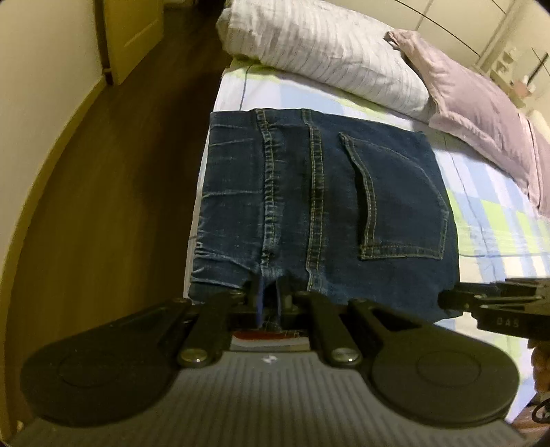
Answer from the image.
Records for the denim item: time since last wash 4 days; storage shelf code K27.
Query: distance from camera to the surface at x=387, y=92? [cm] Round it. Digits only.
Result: 51
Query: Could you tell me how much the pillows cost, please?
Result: I can't tell from the photo.
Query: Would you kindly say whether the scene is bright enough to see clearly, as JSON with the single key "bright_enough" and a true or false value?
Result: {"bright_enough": true}
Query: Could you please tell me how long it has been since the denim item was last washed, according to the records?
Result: 4 days
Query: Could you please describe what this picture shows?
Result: A black gripper is in front of a folded piece of dark blue denim on a bed with a checked sheet and pillows, beside a brown floor.
